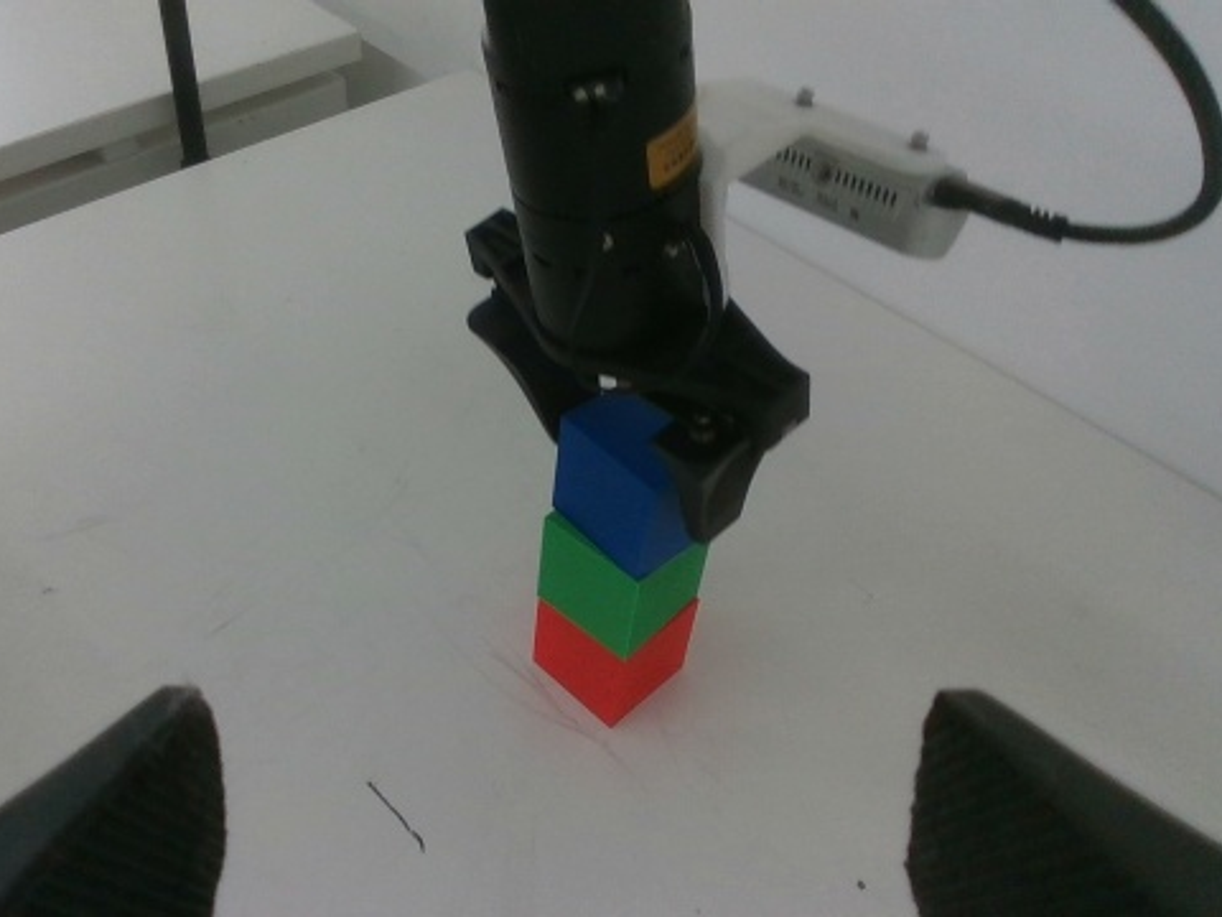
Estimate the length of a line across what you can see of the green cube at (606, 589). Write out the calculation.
Real size: about 6.1 cm
Endpoints: (542, 575), (683, 606)
Apparent size = sqrt((683 - 542)^2 + (606 - 575)^2) = 144 px
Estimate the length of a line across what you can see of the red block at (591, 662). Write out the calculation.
Real size: about 6.6 cm
Endpoints: (538, 664), (683, 661)
Apparent size = sqrt((683 - 538)^2 + (664 - 661)^2) = 145 px
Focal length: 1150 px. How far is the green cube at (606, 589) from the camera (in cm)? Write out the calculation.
Distance = focal length * real size / apparent size = 1150 * 6.1 / 144 = 48.7 cm
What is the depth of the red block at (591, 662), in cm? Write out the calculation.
Distance = focal length * real size / apparent size = 1150 * 6.6 / 145 = 52.3 cm
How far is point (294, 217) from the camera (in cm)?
77.1
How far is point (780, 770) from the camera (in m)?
0.507
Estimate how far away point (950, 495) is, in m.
0.634
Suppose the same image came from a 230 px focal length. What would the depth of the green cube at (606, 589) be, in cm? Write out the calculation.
Distance = focal length * real size / apparent size = 230 * 6.1 / 144 = 9.7 cm
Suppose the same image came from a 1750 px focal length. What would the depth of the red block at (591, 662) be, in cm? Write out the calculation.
Distance = focal length * real size / apparent size = 1750 * 6.6 / 145 = 79.7 cm
